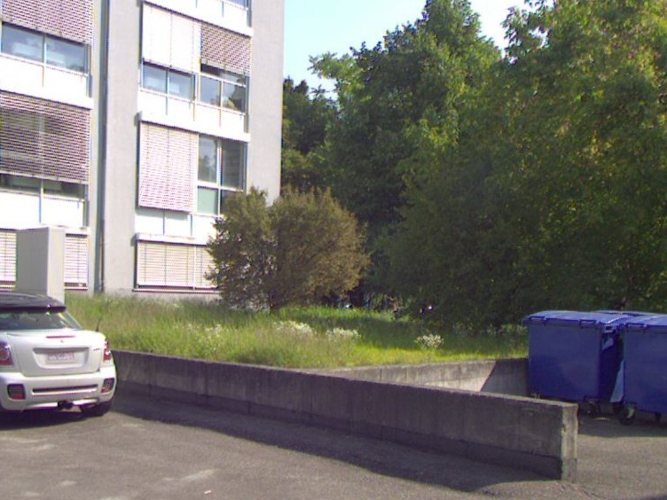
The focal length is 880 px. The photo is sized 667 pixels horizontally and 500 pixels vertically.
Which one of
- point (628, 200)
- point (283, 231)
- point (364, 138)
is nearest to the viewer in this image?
point (628, 200)

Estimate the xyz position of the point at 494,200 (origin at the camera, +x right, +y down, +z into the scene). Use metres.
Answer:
(2.91, -0.86, 16.98)

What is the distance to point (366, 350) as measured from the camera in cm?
1148

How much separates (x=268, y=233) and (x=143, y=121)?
5.29m

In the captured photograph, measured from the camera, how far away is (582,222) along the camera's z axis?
17090 millimetres

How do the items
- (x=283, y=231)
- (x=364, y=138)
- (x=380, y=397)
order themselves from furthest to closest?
(x=364, y=138), (x=283, y=231), (x=380, y=397)

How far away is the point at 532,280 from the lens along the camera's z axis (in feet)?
57.6

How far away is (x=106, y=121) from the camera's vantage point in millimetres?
22106

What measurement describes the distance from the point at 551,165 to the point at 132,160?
34.9 feet

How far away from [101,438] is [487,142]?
11.6 metres

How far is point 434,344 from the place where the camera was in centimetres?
1362

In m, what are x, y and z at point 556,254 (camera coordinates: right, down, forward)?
(4.12, 0.11, 17.36)

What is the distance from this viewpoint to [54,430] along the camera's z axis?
8675 millimetres

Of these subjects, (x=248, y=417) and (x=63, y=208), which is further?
(x=63, y=208)

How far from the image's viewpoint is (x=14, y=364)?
8.75 meters

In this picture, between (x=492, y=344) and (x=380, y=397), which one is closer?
(x=380, y=397)

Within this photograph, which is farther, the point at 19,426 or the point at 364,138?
the point at 364,138

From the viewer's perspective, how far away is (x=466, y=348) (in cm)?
1364

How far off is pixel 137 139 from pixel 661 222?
505 inches

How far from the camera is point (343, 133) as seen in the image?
34.7 m

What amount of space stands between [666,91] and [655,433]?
24.1ft

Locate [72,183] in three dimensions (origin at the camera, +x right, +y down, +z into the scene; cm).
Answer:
(-684, -169, 2248)

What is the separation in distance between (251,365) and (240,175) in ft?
57.8
